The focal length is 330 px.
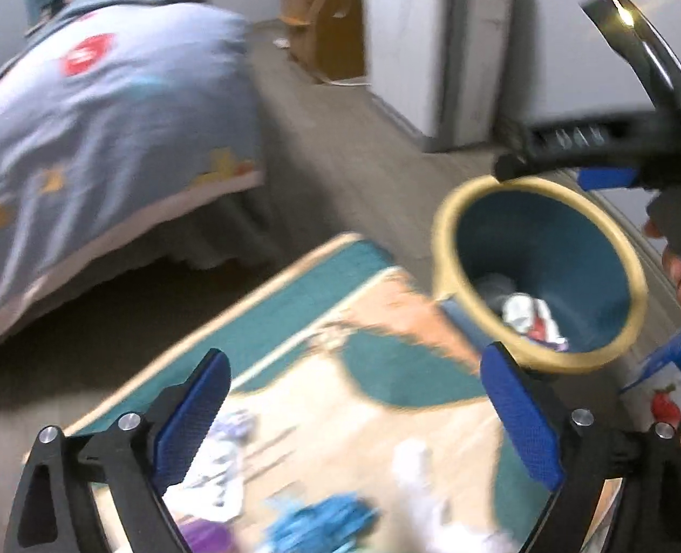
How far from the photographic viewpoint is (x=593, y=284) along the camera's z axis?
1.152 ft

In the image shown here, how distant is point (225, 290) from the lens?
0.624 meters

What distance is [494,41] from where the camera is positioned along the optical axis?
614mm

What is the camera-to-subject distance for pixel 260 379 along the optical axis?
0.922 feet

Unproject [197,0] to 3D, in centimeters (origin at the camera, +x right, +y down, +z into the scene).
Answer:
(-25.7, -47.0, 38.4)

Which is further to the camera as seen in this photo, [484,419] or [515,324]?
[515,324]

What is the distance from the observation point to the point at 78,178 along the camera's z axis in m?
0.294

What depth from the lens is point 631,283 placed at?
26.9cm

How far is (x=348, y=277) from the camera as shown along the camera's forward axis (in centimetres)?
33.3

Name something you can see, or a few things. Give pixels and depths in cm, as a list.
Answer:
- blue quilt [86,119]: 26.5 cm
- teal trash bin [593,274]: 35.1 cm
- patterned rug [302,335]: 30.2 cm
- blue wrapper [323,529]: 17.6 cm
- wooden stool [318,17]: 95.4 cm
- white appliance [433,37]: 58.9 cm

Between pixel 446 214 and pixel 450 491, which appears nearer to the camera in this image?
pixel 450 491

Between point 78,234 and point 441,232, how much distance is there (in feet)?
1.438

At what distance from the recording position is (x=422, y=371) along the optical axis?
0.271 m

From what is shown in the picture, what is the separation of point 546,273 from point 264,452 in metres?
0.449

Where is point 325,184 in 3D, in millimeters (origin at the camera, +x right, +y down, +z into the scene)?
(-39, -224, 792)

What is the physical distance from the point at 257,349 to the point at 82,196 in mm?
286

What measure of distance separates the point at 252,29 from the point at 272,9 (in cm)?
24.6

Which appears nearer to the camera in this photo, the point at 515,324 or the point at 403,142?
the point at 515,324
